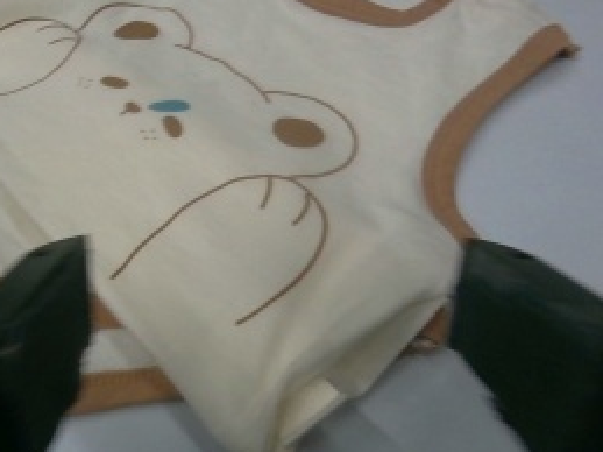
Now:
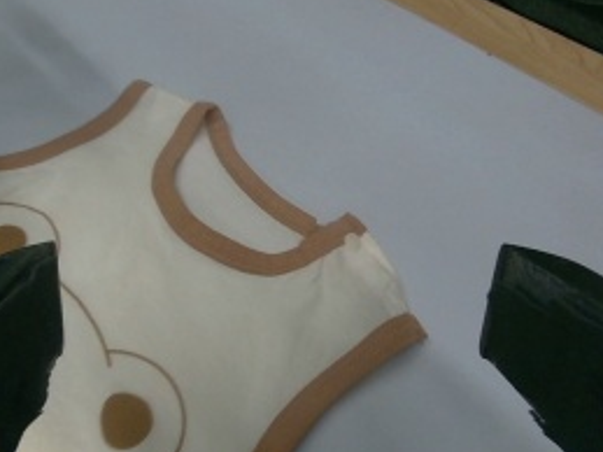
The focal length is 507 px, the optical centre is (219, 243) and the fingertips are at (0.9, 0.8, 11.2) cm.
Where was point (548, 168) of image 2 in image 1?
out of view
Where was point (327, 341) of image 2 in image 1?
[477, 60]
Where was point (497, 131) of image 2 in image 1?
out of view
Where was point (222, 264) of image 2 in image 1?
[355, 22]
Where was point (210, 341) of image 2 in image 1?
[361, 75]
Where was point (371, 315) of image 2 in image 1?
[518, 33]
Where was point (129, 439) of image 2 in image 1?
[306, 143]
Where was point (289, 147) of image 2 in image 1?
out of view
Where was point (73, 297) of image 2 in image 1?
[218, 61]
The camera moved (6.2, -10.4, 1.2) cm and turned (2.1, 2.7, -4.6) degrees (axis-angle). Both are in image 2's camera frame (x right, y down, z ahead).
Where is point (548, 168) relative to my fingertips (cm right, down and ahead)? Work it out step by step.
Match in image 1: out of view, so can't triangulate
Depth ≈ 27.5 cm
Right of the camera ≈ 18.0 cm
Down from the camera ≈ -4.1 cm
Offset = (right, down, depth) - fingertips = (18.0, -4.1, 27.5) - (0.9, 0.8, 11.2) = (17.1, -4.9, 16.3) cm
Between the fingers? no
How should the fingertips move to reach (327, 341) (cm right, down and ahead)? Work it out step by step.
Match in image 1: (477, 60)
Lens distortion: small
Corrected for the turn = (477, 60) rotated by (-2.1, -2.7, 4.6) degrees = (457, 104)
Shift in y = 104 - 341 = -237 px
Pixels from centre = 104 - 243 = -139 px
Depth = (focal length * move down - pixels from centre * move ahead) / shift = (507 * (-10.4) - (-139) * 1.2) / (-237) = (-5272.8 - (-166.8)) / (-237) = -5106 / (-237) = 21.5 cm
Right of the camera = (x - centre x) * depth / focal length = (327 - 219) * 21.5 / 507 = 4.6 cm
Down from the camera = (y - centre y) * depth / focal length = (341 - 243) * 21.5 / 507 = 4.2 cm
Offset = (right, down, depth) - fingertips = (4.6, 4.2, 21.5) - (0.9, 0.8, 11.2) = (3.7, 3.4, 10.3) cm
Between the fingers? no
